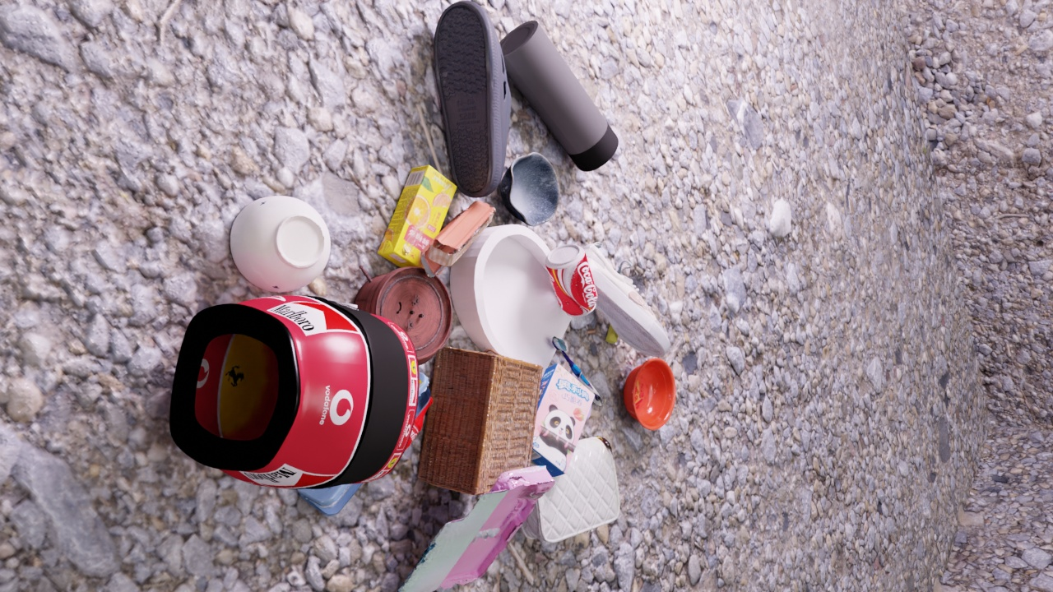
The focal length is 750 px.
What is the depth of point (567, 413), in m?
1.141
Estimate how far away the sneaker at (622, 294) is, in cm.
128.3
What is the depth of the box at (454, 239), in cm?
101.8
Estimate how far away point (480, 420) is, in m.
0.991
